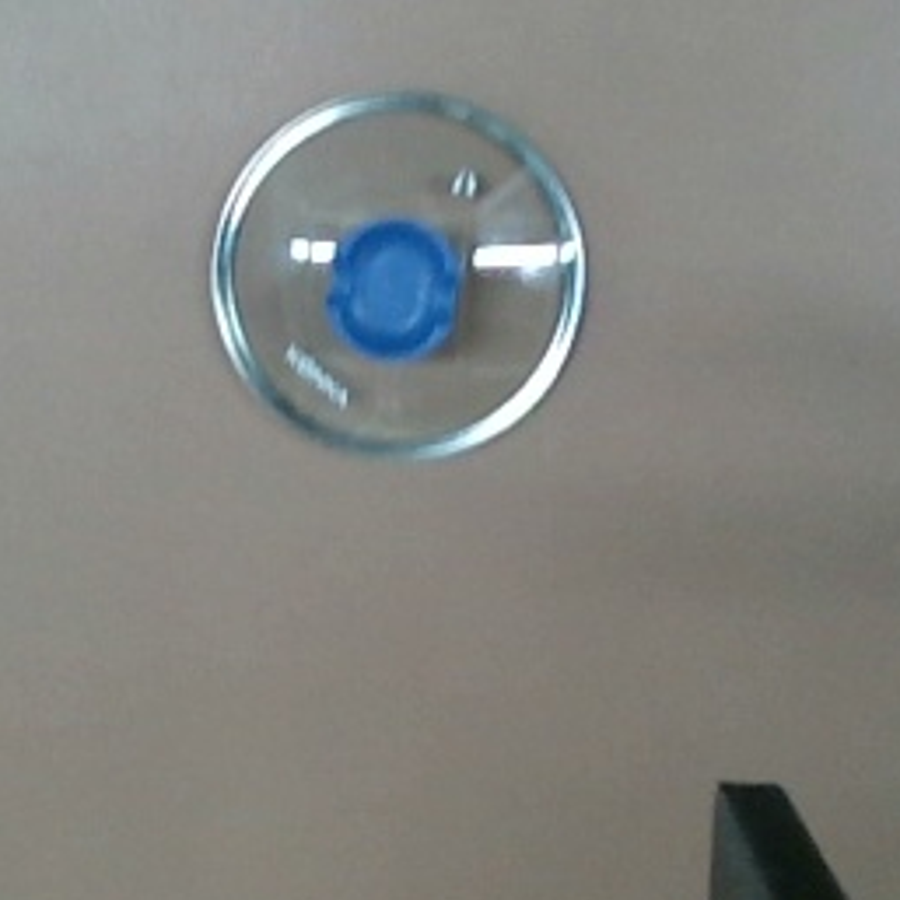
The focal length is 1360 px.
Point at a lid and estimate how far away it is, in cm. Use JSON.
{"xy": [397, 274], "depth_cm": 57.8}
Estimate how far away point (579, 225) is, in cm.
63.3
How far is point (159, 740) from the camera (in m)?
0.670
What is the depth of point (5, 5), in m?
0.626
